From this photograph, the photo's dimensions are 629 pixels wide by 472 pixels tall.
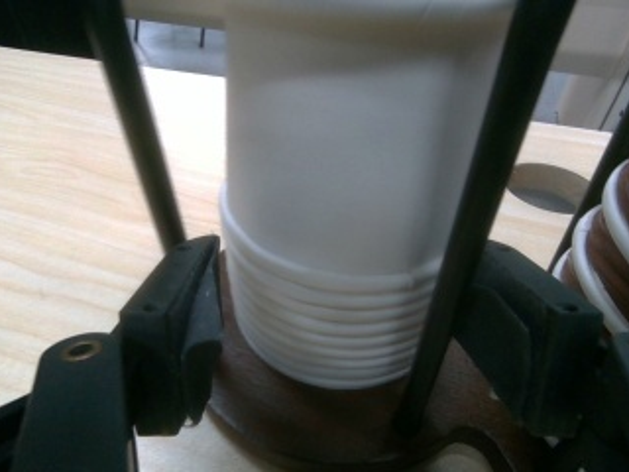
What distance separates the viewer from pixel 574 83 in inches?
60.09

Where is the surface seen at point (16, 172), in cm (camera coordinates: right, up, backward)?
(-17.3, 3.7, -24.0)

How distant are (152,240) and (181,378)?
141 mm

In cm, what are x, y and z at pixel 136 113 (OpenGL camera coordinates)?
(-3.4, 2.3, -7.9)

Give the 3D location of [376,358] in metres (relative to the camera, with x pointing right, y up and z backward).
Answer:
(0.017, -0.034, -0.118)

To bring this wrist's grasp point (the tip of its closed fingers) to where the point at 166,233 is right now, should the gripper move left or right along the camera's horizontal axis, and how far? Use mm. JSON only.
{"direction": "left", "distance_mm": 34}

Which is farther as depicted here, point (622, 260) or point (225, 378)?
point (225, 378)

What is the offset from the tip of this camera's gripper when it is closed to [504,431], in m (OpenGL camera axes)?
(0.049, -0.048, -0.009)

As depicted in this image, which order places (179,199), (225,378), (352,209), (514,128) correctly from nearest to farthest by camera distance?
(514,128) → (352,209) → (225,378) → (179,199)

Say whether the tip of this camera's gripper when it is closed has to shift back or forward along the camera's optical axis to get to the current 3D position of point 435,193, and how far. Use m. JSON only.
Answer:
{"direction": "back", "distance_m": 0.033}

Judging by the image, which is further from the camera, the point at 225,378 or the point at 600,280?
the point at 225,378

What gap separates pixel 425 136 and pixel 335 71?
25mm

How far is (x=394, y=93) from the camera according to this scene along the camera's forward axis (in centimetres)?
6.2

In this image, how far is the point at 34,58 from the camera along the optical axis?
15.27 inches

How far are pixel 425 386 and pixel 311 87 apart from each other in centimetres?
7.3

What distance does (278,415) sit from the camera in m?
0.123

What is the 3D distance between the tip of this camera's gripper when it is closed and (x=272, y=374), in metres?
0.044

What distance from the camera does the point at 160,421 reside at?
0.069 meters

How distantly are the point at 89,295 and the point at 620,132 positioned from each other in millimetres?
186

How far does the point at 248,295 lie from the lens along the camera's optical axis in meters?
0.100

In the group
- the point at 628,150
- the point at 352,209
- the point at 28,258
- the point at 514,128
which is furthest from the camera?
the point at 28,258

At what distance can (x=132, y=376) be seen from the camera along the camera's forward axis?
6.5 centimetres

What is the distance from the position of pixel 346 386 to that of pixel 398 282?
0.045 meters

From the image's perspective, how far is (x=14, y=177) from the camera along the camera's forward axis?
23.5 centimetres

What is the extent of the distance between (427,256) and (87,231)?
0.172 meters

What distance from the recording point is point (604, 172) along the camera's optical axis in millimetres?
117

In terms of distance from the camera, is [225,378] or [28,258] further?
[28,258]
